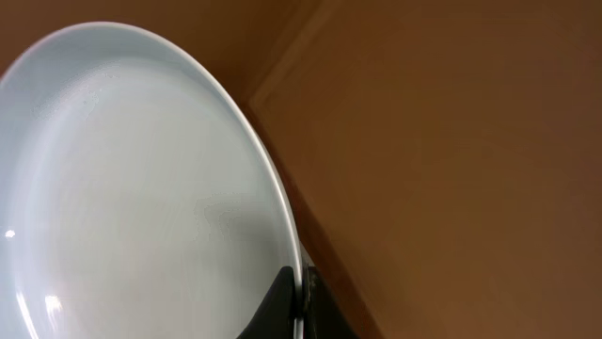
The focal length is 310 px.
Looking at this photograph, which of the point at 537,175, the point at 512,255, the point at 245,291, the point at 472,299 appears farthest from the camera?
the point at 472,299

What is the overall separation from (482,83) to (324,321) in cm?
39.3

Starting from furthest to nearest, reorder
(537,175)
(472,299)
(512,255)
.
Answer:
1. (472,299)
2. (512,255)
3. (537,175)

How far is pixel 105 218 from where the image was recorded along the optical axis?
13.4 centimetres

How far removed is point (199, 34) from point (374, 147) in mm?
296

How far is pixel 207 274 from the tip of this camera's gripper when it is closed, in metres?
0.045

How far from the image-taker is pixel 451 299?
0.418 meters

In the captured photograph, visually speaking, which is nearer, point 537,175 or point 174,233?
point 174,233

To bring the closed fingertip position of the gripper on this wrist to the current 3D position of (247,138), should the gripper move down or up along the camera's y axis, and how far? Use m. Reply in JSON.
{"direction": "up", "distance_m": 0.046}

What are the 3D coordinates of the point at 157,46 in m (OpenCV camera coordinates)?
(-0.056, -0.049, 0.121)

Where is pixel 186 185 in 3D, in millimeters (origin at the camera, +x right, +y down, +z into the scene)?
(-44, 6, 121)

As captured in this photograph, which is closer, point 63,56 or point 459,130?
point 63,56

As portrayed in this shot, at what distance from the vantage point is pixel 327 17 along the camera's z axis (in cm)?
47.5

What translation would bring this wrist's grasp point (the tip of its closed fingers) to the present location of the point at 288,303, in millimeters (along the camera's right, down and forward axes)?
(-2, -4, -26)

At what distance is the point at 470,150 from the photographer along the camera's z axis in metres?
0.380

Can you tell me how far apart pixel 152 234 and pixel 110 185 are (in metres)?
0.029

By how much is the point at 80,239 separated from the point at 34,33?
0.294 m

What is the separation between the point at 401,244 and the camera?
45.9 centimetres

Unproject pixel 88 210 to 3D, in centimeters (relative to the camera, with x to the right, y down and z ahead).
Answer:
(-9.4, 1.9, 13.5)

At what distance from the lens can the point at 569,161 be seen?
0.317 metres

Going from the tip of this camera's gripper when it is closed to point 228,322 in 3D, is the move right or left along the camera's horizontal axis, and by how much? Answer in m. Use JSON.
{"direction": "left", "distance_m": 0.027}

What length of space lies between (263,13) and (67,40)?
14.29 inches

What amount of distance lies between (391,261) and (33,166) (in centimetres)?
45.0

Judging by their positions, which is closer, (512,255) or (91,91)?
(91,91)

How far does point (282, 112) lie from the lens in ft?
1.871

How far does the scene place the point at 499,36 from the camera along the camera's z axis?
0.343m

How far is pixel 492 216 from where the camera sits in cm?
37.3
